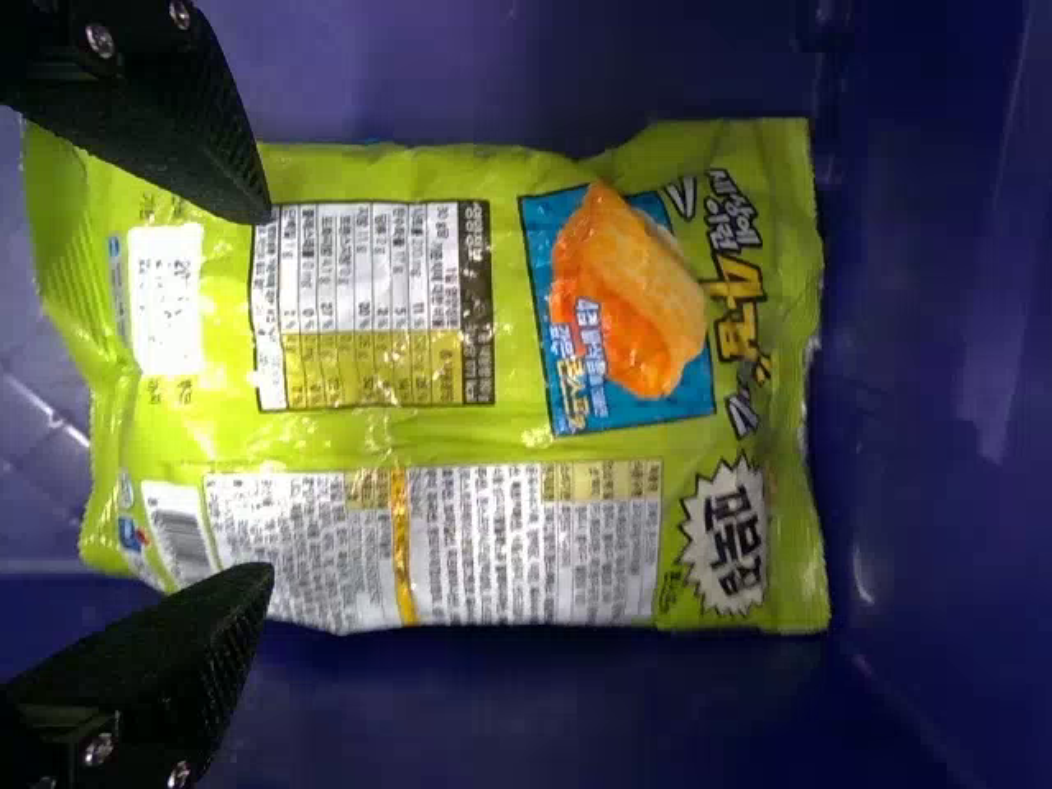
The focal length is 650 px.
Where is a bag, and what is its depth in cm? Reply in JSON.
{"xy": [493, 433], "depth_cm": 18.1}
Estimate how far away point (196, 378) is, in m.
0.178
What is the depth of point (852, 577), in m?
0.203
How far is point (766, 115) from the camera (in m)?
0.212
